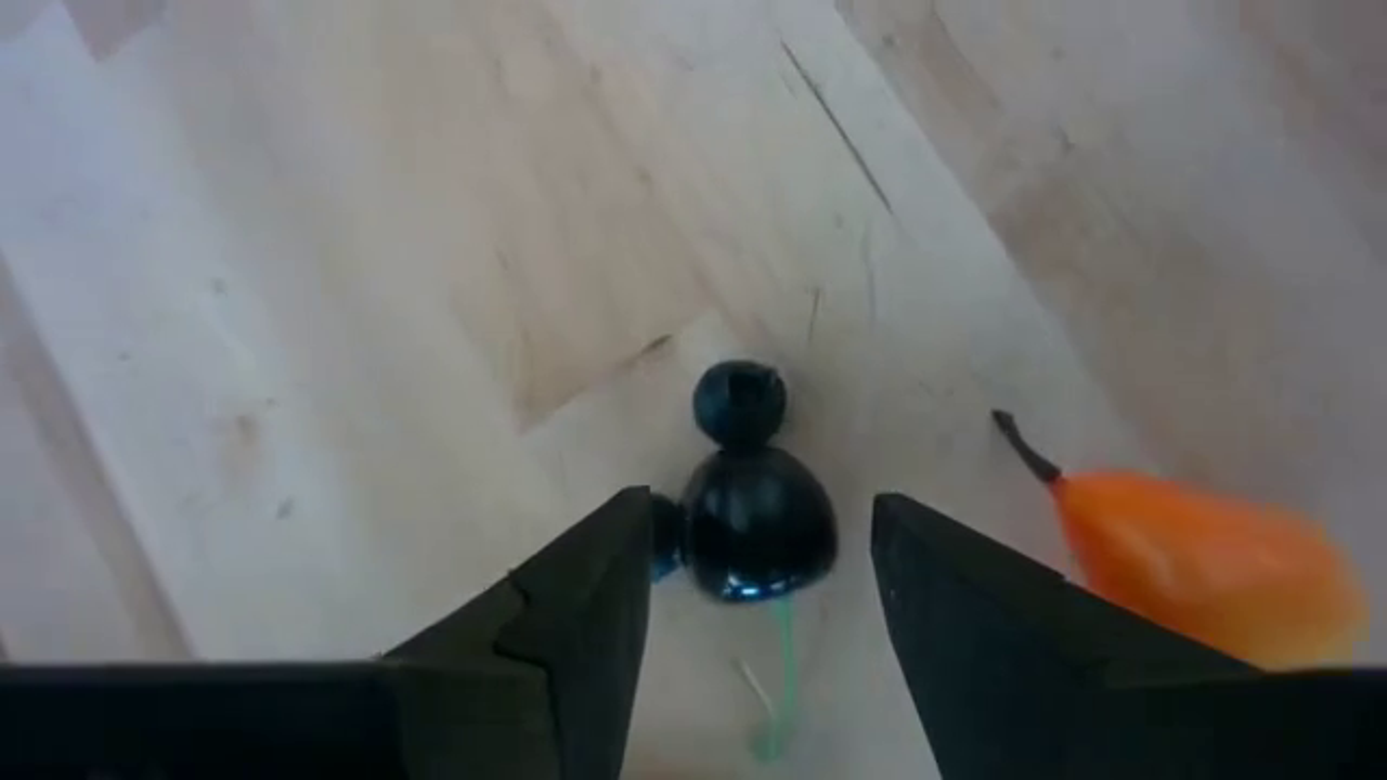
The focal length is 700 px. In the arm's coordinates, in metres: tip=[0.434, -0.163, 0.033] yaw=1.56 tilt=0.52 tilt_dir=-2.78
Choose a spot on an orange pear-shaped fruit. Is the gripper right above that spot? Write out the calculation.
Orange pear-shaped fruit: at (1216, 564)
Spot straight below the gripper: (764, 519)
Offset right in the image: about 0.058 m
Offset up in the image: about -0.005 m
Image right, in the arm's axes = (cos(yaw), sin(yaw)) = (cos(1.56), sin(1.56)) = (0.011, 1.000)
Image up, in the arm's axes = (-sin(yaw), cos(yaw)) = (-1.000, 0.011)
Move = offset right * image right + offset up * image up = 0.058 * (0.011, 1.000) + (-0.005) * (-1.000, 0.011) = (0.006, 0.058) m
Target = tip + move = (0.434, -0.163) + (0.006, 0.058) = (0.440, -0.105) m
Distance to move = sqrt(0.006^2 + 0.058^2) = 0.058 m
Lined up (within 0.02 m)? 0.058 >= 0.02, so no
